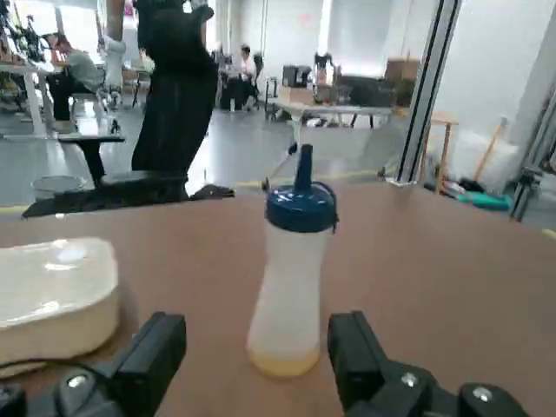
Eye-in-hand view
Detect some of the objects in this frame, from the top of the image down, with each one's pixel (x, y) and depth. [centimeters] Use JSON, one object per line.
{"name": "black office chair", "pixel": [259, 62], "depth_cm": 574.0}
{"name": "white table", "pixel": [43, 70], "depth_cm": 367.8}
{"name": "cardboard box", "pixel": [397, 70], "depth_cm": 281.2}
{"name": "cardboard box", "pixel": [304, 95], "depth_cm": 243.7}
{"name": "black office chair", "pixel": [180, 105], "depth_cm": 115.2}
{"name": "white table", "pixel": [296, 110], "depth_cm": 236.1}
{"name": "wooden stool", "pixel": [437, 118], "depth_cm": 251.1}
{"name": "cream ceramic dish", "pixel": [59, 298], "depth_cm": 26.8}
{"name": "clear squeeze bottle", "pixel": [284, 332], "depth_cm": 29.5}

